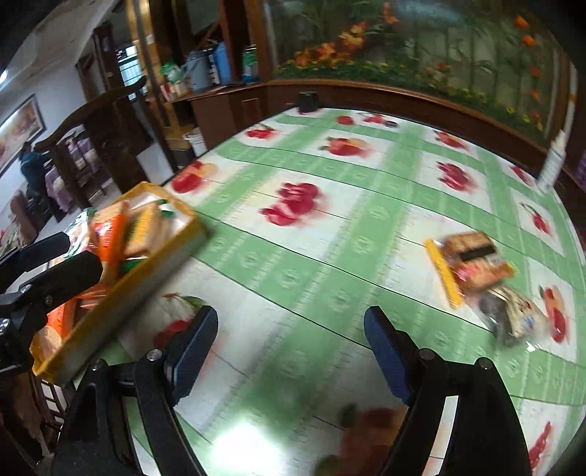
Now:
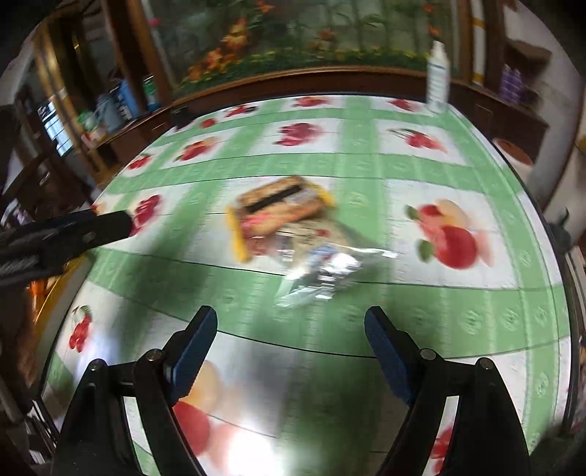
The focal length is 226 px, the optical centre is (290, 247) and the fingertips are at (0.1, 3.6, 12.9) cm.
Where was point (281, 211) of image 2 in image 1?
[485, 269]
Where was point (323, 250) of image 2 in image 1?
[529, 320]
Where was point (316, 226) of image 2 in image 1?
[523, 298]
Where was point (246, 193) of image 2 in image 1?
[453, 236]
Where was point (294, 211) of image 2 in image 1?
[494, 273]
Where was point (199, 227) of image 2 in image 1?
[394, 252]
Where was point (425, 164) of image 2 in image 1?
[545, 249]
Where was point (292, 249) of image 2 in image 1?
[514, 313]
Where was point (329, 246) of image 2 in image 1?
[531, 317]
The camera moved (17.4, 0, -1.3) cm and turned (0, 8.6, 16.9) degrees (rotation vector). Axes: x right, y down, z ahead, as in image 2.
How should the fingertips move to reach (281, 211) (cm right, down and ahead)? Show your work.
Same point in image 1: (485, 269)
Lens distortion: too large to triangulate
Depth: about 19.8 cm
Right of the camera = (x - centre x) * depth / focal length = (281 - 290) * 19.8 / 226 = -0.8 cm
Down from the camera = (y - centre y) * depth / focal length = (211 - 247) * 19.8 / 226 = -3.2 cm
Offset = (right, down, depth) - fingertips = (-0.8, -3.2, 19.8) - (0.1, 3.6, 12.9) = (-0.9, -6.8, 6.9) cm
Between the fingers? no
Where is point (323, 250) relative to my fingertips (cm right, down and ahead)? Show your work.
Same point in image 1: (529, 320)
Lens distortion: too large to triangulate
Depth: about 14.2 cm
Right of the camera = (x - centre x) * depth / focal length = (323 - 290) * 14.2 / 226 = 2.1 cm
Down from the camera = (y - centre y) * depth / focal length = (250 - 247) * 14.2 / 226 = 0.2 cm
Offset = (right, down, depth) - fingertips = (2.1, 0.2, 14.2) - (0.1, 3.6, 12.9) = (2.0, -3.4, 1.3) cm
Between the fingers? no
